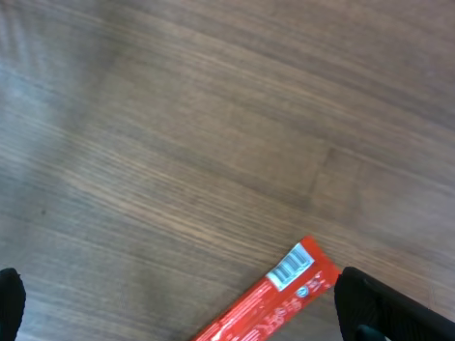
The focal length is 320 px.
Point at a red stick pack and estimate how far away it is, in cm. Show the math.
Location: (306, 273)
Opposite edges: (247, 290), (279, 325)
Apparent span = √((279 − 247)² + (325 − 290)²) = 47 px
Physical span ≈ 3.0 cm
Depth = focal length × physical span / apparent span = 320 × 3.0 / 47 = 20.4 cm
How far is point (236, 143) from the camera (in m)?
0.22
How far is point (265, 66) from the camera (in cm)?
22.7
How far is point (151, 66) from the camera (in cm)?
21.7
